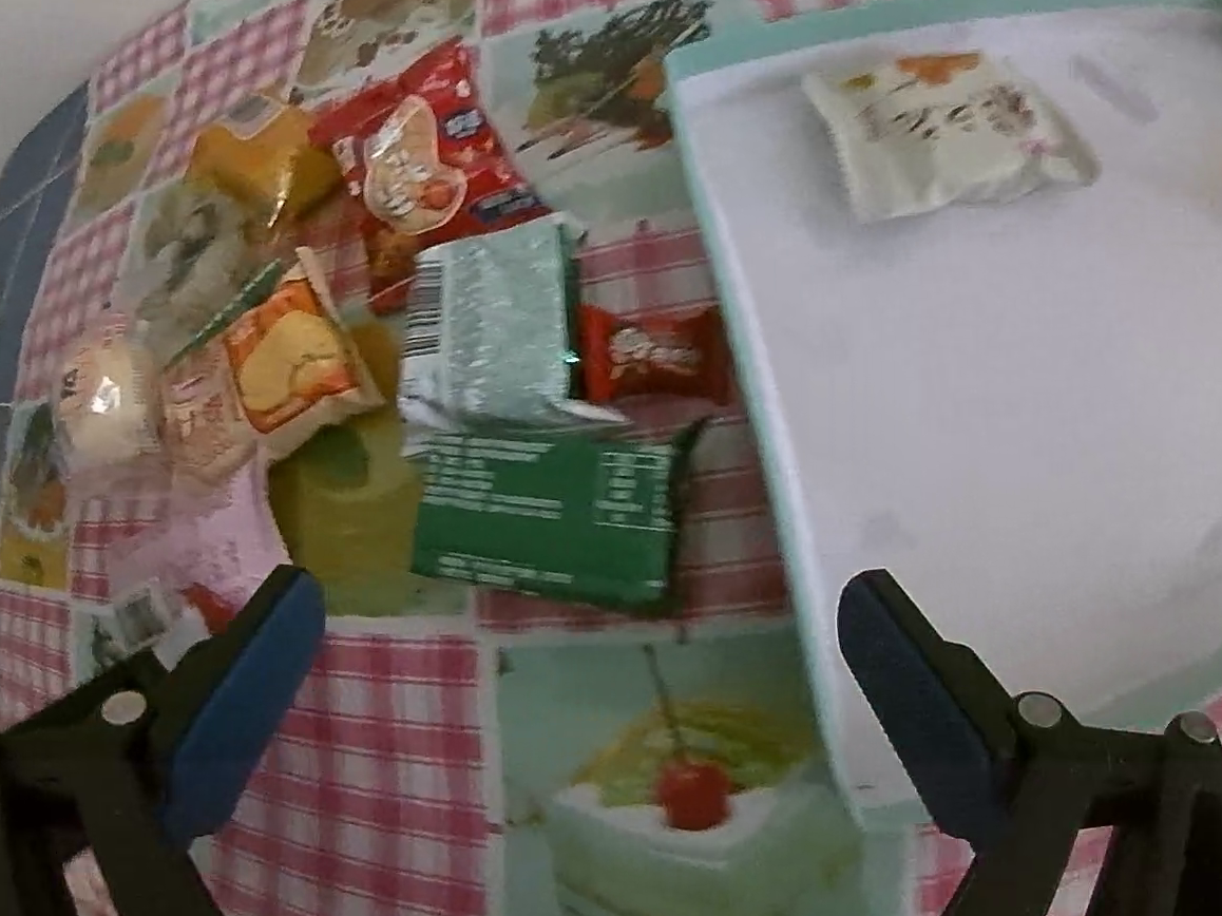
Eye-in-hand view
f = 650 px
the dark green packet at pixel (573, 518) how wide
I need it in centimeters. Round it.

4

